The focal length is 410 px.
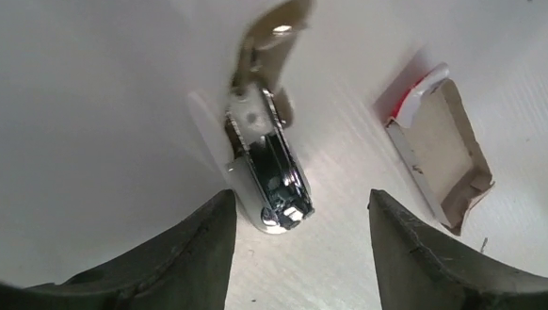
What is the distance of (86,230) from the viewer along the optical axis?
13.5cm

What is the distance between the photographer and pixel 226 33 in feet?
0.47

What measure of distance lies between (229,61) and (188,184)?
45 millimetres

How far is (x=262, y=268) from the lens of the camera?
166mm

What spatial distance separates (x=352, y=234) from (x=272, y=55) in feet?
0.29

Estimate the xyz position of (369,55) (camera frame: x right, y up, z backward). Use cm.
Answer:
(4.1, 4.2, -17.0)

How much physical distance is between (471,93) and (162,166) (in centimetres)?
15.7

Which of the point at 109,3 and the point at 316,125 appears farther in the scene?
the point at 316,125

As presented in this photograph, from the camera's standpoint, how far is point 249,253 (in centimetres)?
16.2

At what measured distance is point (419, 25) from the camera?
17.9cm

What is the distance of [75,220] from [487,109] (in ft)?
0.65

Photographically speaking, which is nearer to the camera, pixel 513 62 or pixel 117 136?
pixel 117 136

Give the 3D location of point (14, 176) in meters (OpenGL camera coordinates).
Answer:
(-0.075, -0.006, -0.123)

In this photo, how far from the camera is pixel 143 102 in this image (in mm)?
135

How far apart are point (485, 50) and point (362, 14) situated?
81 millimetres

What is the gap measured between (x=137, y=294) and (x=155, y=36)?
9.3 centimetres

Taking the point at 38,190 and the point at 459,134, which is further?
the point at 459,134

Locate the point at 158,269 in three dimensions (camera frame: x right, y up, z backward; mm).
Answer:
(-22, -22, -80)

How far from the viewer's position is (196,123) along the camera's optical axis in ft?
0.47

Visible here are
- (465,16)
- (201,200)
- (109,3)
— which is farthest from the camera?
(465,16)

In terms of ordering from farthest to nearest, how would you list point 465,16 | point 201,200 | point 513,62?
point 513,62 > point 465,16 > point 201,200

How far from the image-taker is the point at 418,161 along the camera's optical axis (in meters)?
0.18

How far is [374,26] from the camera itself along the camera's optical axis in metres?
0.17
